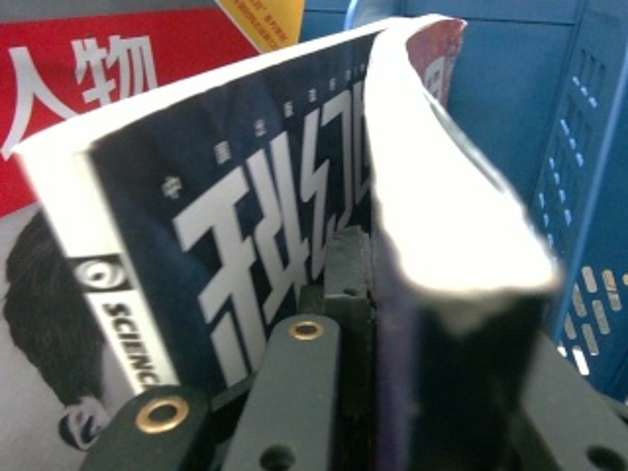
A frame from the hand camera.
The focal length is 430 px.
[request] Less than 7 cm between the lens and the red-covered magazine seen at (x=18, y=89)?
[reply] No.
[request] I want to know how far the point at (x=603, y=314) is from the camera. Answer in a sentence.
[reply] The camera is 24.3 cm from the point at (x=603, y=314).
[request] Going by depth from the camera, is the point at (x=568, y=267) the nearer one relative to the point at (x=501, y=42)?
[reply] Yes.
